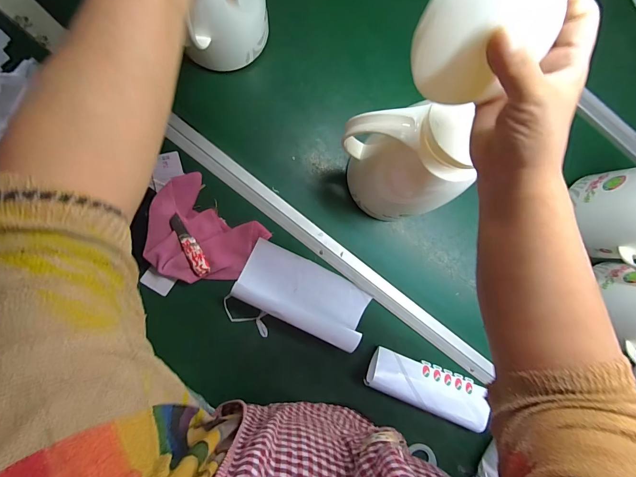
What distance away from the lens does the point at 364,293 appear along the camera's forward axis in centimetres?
58.2

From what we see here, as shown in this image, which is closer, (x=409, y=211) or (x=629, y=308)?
(x=409, y=211)

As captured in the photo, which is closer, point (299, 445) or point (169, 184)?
point (299, 445)

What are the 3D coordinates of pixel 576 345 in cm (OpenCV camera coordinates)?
(20.5, 8.5, 25.6)

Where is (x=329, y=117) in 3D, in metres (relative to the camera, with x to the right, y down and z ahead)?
(0.021, -0.227, 0.595)

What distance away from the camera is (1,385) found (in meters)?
0.15

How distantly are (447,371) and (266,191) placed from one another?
47.2cm

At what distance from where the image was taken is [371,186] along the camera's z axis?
0.51 metres

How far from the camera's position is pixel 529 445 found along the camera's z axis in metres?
0.26

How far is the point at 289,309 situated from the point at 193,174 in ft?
0.94

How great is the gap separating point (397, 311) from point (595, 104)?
581 mm

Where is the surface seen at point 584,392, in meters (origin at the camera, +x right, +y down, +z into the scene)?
(0.212, 0.123, 0.257)

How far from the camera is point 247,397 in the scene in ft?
1.83

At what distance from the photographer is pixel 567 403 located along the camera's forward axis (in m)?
0.26

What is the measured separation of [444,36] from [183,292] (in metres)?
0.53

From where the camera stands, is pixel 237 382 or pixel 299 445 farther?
pixel 237 382

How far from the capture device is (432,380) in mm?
582

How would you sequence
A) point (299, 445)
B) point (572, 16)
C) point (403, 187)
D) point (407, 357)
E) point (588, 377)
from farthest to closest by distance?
point (407, 357) > point (403, 187) > point (299, 445) > point (588, 377) > point (572, 16)

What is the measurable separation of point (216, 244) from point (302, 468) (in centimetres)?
36.5

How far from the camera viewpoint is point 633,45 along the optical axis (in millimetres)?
701

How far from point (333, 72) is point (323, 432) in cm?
57.2

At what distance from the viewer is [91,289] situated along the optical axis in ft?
0.66

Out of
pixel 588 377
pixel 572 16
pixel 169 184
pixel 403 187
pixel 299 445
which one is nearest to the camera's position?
pixel 572 16
